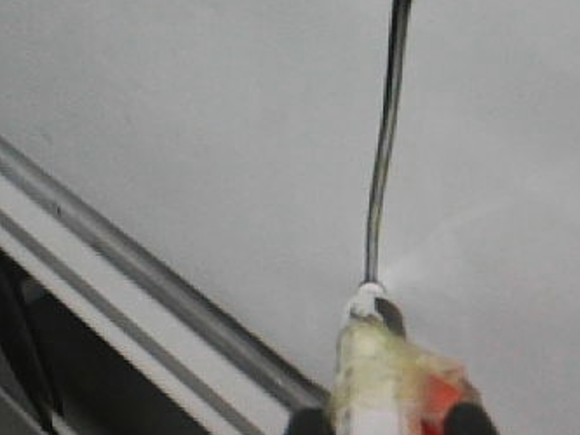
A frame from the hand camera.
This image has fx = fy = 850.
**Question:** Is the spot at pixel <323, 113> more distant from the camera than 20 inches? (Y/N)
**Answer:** N

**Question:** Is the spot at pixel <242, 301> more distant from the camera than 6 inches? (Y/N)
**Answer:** Y

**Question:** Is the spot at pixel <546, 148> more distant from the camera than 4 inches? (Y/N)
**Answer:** Y

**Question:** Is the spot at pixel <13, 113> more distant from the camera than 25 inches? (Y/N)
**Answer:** N

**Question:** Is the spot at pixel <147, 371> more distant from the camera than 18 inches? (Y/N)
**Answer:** N

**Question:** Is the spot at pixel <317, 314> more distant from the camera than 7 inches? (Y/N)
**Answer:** Y

